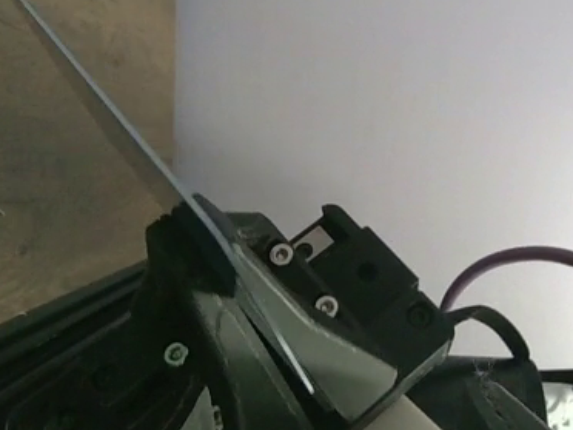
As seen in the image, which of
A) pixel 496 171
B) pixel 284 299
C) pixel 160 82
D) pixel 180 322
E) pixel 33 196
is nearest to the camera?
pixel 284 299

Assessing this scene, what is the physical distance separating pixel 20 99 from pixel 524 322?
609mm

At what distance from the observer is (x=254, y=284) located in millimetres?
122

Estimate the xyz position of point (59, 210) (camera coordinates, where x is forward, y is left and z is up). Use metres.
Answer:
(0.475, 0.173, 0.004)

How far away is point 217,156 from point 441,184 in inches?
11.14

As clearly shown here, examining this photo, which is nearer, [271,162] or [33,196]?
[33,196]

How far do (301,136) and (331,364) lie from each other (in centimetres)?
62.8

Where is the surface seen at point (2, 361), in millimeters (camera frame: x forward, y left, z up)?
(414, 187, -96)

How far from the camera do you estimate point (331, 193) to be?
759mm

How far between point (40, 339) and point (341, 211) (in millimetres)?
330

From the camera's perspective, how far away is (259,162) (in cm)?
76.8

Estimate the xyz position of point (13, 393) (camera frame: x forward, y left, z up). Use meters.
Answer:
(0.416, 0.181, -0.118)

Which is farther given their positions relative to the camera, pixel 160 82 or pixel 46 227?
pixel 160 82

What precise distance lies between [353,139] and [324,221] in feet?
1.82

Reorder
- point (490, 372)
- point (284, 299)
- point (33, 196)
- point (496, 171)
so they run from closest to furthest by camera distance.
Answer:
point (284, 299) < point (490, 372) < point (33, 196) < point (496, 171)

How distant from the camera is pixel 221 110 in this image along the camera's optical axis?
2.520 ft

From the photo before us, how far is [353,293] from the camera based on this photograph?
19.4 cm

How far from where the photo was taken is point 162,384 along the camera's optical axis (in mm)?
177

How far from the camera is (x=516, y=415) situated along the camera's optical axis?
0.246 ft

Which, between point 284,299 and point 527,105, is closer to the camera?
point 284,299

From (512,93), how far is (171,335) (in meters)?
0.65

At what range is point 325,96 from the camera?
29.50 inches

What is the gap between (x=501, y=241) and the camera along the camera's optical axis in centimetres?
73.2
